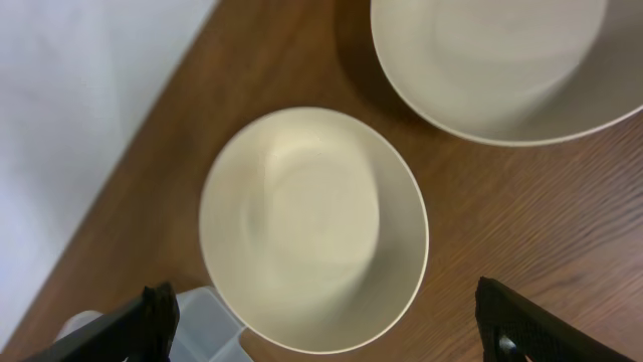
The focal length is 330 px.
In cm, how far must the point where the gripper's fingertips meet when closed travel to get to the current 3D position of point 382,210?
20.4

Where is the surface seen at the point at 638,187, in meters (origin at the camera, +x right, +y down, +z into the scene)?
(0.227, 0.006, 0.229)

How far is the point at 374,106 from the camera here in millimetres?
292

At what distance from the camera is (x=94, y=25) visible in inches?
10.89

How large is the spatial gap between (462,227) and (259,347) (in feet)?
0.775

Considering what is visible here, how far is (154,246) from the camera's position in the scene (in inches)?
15.19

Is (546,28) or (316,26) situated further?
(316,26)

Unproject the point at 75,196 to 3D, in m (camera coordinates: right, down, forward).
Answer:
(-0.297, 0.021, 0.395)

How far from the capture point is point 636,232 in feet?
0.755

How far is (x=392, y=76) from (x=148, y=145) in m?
0.297

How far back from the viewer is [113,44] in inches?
11.81

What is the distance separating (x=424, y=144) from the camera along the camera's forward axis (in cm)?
27.8

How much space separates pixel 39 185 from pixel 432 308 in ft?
1.376

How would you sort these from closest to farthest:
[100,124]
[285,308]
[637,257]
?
[637,257], [285,308], [100,124]

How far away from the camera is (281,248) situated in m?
0.326

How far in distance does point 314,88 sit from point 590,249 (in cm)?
25.8

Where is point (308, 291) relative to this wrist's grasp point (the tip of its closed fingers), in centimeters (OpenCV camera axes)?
(-0.9, 7.3, 22.1)

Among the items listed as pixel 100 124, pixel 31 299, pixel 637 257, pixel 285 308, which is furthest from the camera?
pixel 31 299

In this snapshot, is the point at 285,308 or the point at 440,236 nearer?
the point at 440,236

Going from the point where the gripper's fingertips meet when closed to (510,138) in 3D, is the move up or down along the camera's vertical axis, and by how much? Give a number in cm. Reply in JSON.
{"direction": "up", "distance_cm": 6.3}

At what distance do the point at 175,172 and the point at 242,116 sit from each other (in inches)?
4.25

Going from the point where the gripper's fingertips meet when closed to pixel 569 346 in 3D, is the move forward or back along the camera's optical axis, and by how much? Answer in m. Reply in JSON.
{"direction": "back", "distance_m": 0.035}

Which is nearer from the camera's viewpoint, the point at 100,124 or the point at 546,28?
the point at 546,28

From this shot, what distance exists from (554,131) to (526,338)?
0.205m

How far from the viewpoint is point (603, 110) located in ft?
0.688

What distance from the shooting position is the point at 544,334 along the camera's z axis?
0.212 ft

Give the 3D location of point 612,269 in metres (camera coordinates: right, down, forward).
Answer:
(0.214, 0.066, 0.235)
